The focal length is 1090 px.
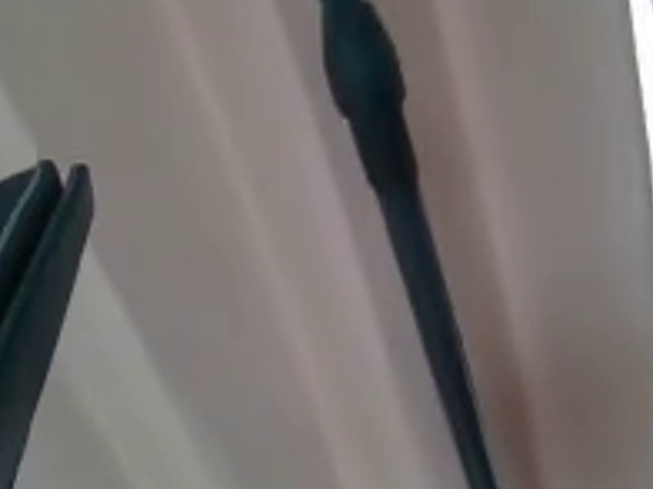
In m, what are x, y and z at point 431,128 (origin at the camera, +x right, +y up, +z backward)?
(0.074, 0.083, -0.766)

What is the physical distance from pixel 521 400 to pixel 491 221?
21.2 centimetres

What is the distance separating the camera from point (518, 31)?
27.23 inches

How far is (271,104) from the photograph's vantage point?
0.733m

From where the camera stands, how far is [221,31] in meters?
0.707

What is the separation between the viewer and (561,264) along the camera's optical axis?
32.23 inches

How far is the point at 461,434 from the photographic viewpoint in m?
0.655

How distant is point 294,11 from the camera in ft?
2.199

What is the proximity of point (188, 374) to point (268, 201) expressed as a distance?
6.52 inches

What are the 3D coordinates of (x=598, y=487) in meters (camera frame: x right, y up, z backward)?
(0.249, -0.223, -0.993)

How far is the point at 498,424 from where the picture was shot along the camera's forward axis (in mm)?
968

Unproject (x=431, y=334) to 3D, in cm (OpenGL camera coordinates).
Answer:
(5.8, -4.9, -60.3)

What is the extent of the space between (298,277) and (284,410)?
0.150 metres

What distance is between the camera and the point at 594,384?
0.897m

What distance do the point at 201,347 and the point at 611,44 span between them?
0.396 metres

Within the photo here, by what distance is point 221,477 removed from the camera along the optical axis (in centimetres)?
95.0

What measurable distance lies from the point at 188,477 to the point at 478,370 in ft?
0.883
